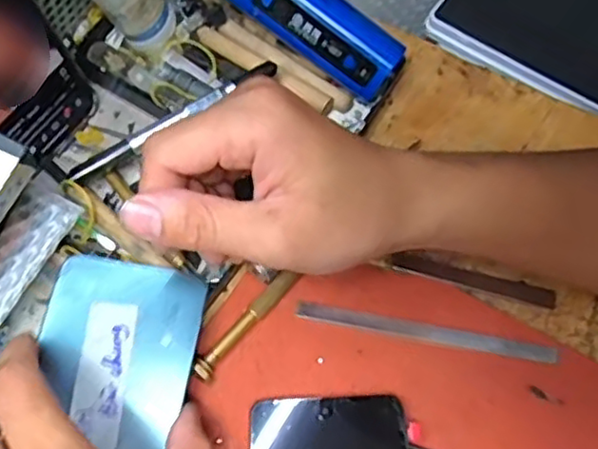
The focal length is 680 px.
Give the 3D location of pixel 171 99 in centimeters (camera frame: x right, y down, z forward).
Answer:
(-7.6, -7.3, 40.0)

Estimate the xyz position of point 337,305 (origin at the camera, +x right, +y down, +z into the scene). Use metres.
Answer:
(0.020, 0.043, 0.352)

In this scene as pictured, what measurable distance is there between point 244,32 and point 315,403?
23.4 cm

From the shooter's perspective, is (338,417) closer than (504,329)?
Yes

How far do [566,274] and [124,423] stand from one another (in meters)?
0.218

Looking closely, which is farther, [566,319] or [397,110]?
[397,110]

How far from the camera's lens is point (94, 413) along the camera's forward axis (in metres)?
0.296

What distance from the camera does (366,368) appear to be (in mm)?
337

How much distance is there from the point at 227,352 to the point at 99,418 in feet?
0.241

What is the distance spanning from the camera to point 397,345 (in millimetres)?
344

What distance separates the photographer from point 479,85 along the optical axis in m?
0.424

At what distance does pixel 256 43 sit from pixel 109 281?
0.181 m

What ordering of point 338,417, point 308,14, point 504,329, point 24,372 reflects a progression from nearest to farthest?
point 24,372, point 338,417, point 504,329, point 308,14

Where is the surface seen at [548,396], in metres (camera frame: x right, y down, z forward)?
(0.120, 0.083, 0.332)

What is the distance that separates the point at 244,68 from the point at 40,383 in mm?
239

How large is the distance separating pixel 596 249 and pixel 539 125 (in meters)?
0.113

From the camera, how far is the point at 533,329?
0.351 m

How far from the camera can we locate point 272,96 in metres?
0.268

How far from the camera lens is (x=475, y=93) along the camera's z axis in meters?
0.420

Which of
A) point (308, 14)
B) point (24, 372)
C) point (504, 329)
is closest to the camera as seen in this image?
point (24, 372)

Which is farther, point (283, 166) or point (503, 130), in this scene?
point (503, 130)

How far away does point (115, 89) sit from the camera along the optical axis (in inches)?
16.03

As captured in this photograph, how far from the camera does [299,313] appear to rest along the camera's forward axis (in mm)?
350
